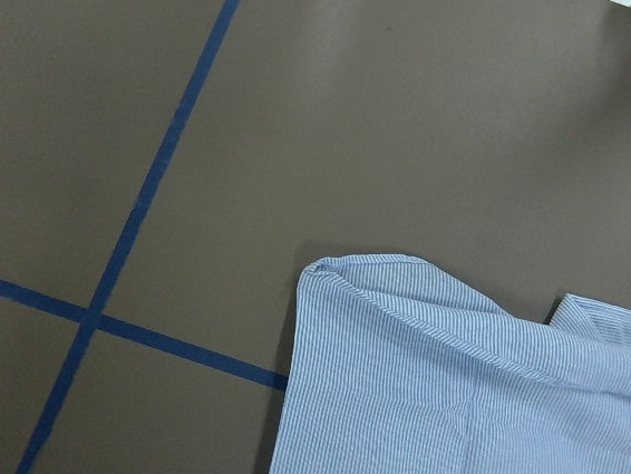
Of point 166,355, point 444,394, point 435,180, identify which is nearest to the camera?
point 166,355

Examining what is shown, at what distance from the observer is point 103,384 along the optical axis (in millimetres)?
335

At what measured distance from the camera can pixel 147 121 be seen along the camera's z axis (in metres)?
0.369

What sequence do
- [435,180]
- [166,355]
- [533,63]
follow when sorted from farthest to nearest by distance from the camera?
1. [533,63]
2. [435,180]
3. [166,355]

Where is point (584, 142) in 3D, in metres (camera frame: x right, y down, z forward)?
(0.226, -0.079, 0.429)

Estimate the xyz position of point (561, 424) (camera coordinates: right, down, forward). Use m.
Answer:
(0.186, 0.142, 0.387)

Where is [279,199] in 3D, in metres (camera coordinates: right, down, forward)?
(-0.026, -0.027, 0.376)

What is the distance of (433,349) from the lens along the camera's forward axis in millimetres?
378

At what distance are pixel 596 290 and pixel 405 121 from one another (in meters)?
0.205

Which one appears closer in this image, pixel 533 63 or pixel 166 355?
pixel 166 355

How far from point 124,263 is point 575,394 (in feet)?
1.113

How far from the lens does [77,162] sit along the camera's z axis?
1.168 ft

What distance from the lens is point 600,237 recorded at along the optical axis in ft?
1.367

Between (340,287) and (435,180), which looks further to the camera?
(435,180)

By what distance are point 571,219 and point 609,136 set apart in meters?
0.085

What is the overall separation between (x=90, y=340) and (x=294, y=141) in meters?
0.195

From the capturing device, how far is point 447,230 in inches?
15.62

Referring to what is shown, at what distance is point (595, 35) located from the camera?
1.475 feet

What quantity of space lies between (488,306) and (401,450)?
12.1cm

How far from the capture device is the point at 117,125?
1.197ft

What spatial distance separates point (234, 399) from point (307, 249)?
11.4 cm

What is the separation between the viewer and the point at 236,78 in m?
0.386

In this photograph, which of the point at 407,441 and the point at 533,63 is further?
the point at 533,63
